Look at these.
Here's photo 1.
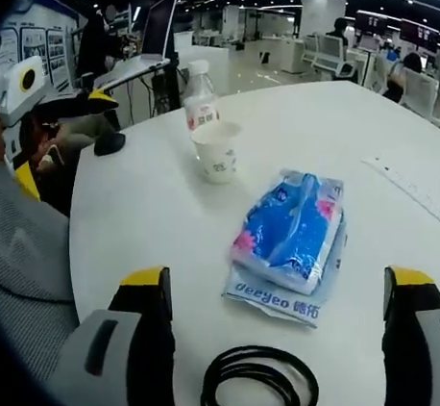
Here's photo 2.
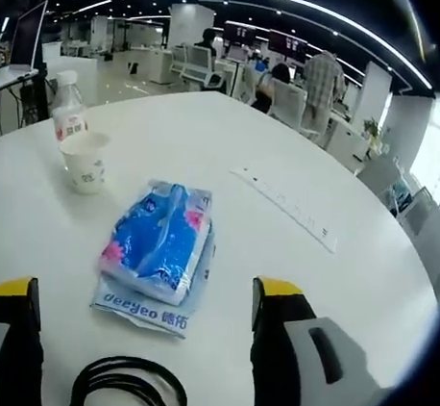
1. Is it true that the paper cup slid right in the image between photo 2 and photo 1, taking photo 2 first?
yes
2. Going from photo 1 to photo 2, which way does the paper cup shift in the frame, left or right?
left
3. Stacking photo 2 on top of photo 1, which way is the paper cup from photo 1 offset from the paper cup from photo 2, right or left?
right
